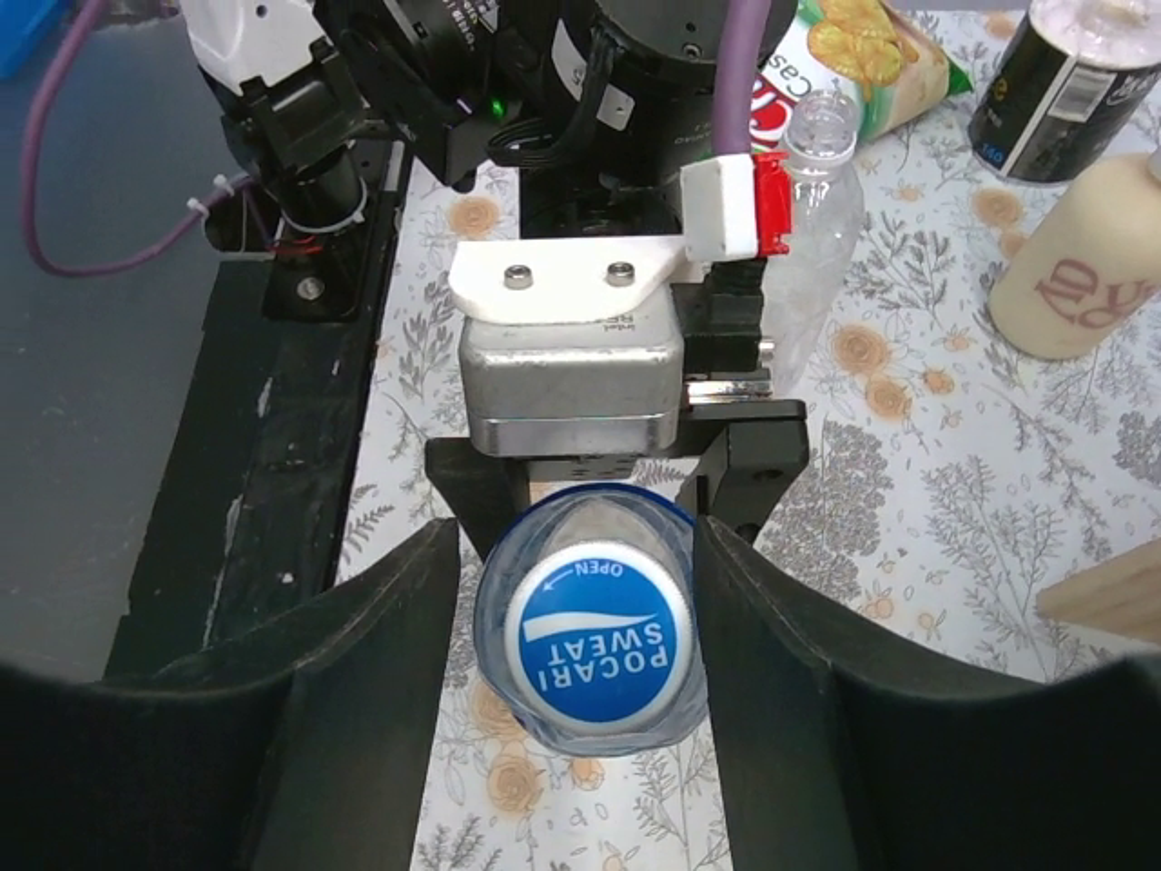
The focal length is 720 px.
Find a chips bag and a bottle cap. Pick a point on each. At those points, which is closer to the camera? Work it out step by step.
Chips bag: at (857, 46), depth ≈ 51.3 cm
Bottle cap: at (599, 626), depth ≈ 10.7 cm
Depths: 10.7 < 51.3
Answer: bottle cap
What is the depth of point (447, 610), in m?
0.139
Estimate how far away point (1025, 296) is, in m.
0.455
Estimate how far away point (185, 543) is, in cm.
43.8
